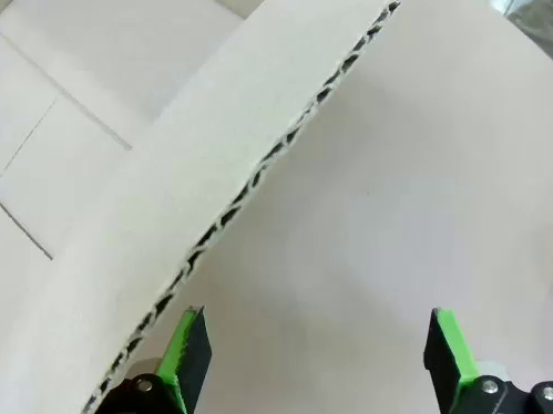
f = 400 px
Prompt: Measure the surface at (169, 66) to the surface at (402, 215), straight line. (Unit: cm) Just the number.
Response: 19.3

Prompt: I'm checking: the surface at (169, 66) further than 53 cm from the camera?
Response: no

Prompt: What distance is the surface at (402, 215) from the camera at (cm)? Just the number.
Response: 26.3

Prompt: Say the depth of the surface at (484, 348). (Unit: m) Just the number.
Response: 0.252

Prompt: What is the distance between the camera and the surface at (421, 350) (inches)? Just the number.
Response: 9.8

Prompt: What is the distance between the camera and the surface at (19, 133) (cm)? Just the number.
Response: 25.4

